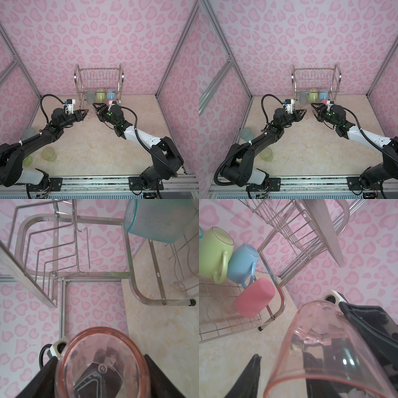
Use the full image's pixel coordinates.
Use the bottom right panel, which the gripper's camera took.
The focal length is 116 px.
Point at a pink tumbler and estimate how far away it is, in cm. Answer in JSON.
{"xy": [254, 298], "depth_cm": 30.0}
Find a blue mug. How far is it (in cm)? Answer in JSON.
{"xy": [242, 264], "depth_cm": 34.3}
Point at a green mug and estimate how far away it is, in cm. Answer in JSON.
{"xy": [214, 250], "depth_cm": 27.0}
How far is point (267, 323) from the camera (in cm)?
39.6
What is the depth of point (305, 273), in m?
0.795
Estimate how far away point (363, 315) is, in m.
0.127
